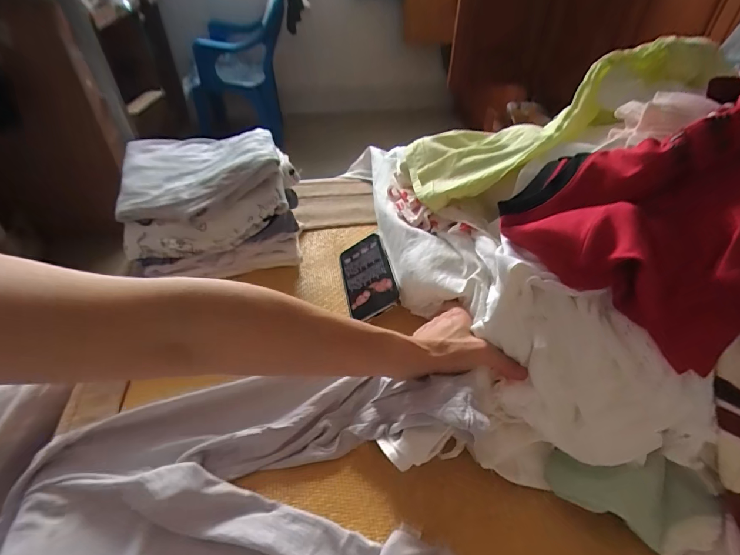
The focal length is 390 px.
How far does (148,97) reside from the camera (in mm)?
1620

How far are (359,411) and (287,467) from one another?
86mm

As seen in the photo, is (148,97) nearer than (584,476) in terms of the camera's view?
No

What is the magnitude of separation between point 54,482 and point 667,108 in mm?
665

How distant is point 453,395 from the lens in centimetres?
35.1

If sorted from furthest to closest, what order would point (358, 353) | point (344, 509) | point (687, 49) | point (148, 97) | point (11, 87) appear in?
point (148, 97) → point (11, 87) → point (687, 49) → point (344, 509) → point (358, 353)

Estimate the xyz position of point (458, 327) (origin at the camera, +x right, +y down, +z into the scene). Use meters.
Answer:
(0.089, 0.050, 0.392)

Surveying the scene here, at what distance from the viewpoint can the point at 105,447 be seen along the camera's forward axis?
1.272ft

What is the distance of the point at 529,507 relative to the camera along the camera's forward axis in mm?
357

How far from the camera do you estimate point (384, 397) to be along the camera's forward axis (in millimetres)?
396

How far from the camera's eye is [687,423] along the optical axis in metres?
0.311

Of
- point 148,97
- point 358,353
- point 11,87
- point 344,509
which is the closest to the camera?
point 358,353

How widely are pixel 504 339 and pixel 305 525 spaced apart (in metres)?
0.243

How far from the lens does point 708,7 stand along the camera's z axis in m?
0.837

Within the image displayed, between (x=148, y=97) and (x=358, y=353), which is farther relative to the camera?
(x=148, y=97)

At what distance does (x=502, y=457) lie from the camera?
0.354 meters

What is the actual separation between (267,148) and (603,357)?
0.494 metres

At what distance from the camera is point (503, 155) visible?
0.486 metres

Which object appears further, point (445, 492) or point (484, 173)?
point (484, 173)

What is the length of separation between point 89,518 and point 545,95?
1.726m

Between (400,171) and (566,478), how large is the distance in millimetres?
473

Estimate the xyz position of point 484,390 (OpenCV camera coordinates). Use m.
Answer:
(0.109, 0.108, 0.374)

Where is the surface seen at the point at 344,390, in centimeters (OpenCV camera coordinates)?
(-2.6, 11.7, 40.7)
